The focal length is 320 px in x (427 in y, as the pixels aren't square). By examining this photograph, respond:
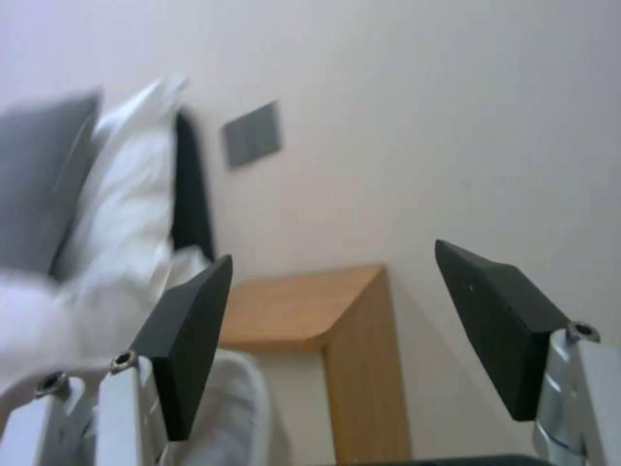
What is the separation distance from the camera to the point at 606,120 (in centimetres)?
49.8

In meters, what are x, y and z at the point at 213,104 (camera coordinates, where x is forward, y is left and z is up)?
(0.862, 0.268, 0.267)

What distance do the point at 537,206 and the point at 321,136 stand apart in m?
0.437

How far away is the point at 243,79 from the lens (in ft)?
2.655

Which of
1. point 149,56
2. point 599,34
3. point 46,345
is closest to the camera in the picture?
point 46,345

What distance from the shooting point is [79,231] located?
71.6cm

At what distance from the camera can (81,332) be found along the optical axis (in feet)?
1.846

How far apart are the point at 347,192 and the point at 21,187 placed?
25.93 inches

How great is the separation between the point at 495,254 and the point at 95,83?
127.4cm

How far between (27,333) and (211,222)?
526 millimetres

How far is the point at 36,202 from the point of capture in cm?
62.2

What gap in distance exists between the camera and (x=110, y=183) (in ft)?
2.421

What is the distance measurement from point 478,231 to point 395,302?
200mm

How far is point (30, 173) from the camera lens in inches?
24.59

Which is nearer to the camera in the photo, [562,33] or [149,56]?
[562,33]

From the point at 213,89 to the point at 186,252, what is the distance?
0.341m

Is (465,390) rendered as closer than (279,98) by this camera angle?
Yes

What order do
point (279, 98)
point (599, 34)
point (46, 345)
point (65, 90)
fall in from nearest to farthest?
point (46, 345), point (599, 34), point (279, 98), point (65, 90)

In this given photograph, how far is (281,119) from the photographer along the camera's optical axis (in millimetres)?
774

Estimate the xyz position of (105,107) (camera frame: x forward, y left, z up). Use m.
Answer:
(1.065, 0.699, 0.324)

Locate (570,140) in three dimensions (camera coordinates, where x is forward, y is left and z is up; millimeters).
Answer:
(521, -435, 118)

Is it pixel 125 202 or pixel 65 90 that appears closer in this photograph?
pixel 125 202

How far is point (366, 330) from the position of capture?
528 mm
